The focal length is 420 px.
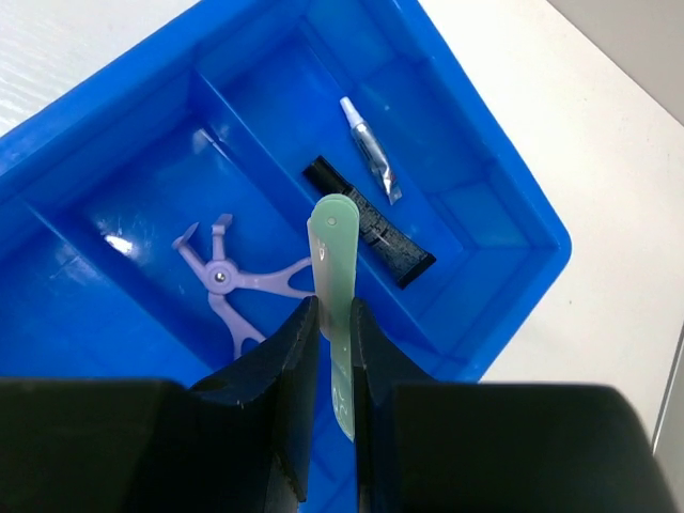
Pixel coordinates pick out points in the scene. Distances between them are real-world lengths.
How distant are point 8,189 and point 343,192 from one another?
0.502ft

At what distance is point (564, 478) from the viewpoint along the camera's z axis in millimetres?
29

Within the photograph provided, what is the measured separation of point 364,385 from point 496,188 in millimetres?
178

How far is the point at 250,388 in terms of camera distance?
0.234 ft

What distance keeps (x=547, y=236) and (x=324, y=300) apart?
0.140 m

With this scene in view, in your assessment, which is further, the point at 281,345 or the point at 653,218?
the point at 653,218

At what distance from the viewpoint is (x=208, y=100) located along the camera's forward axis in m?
0.186

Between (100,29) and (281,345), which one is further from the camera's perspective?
(100,29)

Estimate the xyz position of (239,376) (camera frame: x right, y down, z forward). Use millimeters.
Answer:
(-21, 23, 78)

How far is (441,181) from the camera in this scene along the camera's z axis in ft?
0.845

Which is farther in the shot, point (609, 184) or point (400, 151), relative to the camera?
point (609, 184)

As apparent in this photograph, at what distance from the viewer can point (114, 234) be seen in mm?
210

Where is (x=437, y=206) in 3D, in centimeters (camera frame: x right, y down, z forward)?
(5.7, -3.1, 28.0)

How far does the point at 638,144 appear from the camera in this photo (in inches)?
14.75

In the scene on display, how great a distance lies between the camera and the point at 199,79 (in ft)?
0.565

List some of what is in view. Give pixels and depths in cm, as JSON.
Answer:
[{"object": "pale green strip", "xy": [333, 246], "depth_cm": 13.5}, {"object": "blue tray", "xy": [119, 182], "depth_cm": 21.0}]

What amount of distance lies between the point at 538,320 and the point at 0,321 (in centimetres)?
34.1

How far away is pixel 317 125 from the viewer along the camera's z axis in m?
0.251
